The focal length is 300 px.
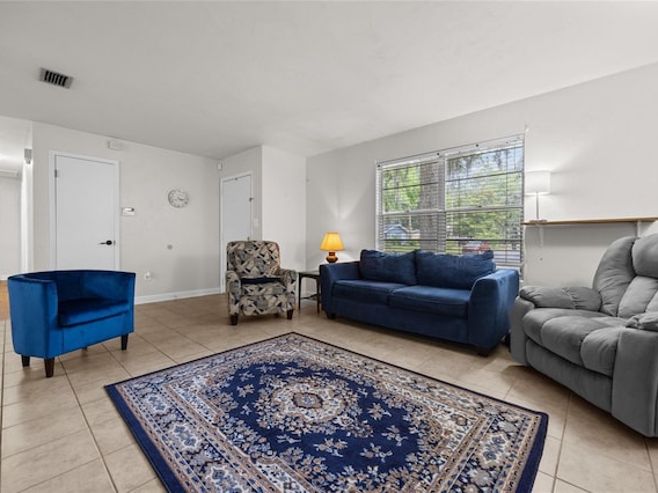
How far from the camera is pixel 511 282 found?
2841mm

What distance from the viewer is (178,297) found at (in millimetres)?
5368

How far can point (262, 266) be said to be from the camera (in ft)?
13.8

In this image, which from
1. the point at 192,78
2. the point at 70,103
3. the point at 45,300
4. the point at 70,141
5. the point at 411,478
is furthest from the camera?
the point at 70,141

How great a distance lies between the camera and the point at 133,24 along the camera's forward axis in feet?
7.21

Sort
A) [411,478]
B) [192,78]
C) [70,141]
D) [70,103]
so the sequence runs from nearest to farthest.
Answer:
[411,478]
[192,78]
[70,103]
[70,141]

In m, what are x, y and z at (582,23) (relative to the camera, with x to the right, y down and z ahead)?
(1.79, -1.58, 2.08)

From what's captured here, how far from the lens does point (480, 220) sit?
11.7 feet

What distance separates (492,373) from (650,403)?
939 mm

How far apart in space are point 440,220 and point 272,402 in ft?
9.85

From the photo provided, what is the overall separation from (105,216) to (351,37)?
4.37 m

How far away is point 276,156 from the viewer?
511 cm

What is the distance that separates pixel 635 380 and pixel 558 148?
238cm

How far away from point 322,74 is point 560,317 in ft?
9.02

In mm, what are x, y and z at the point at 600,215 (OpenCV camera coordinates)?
(2543, -287, 2744)

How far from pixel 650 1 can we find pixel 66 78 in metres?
4.68

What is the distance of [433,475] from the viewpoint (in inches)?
50.1

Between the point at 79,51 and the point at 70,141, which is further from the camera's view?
the point at 70,141

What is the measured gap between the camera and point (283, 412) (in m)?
1.77

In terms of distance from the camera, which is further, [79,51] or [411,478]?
[79,51]

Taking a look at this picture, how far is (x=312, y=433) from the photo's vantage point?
1575mm

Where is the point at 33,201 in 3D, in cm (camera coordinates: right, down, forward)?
(-383, -58, 404)

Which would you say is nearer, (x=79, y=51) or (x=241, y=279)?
(x=79, y=51)
